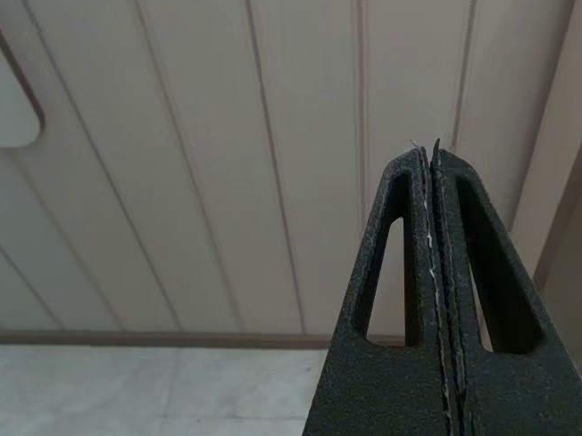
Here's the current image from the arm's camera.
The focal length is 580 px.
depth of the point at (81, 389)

1045 millimeters

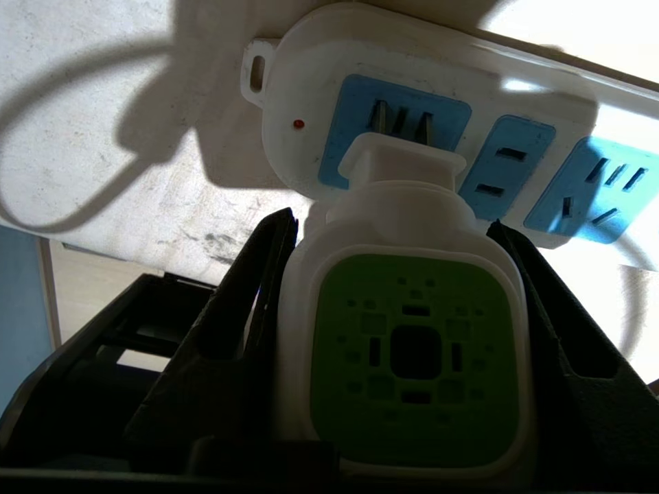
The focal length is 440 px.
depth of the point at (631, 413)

69 millimeters

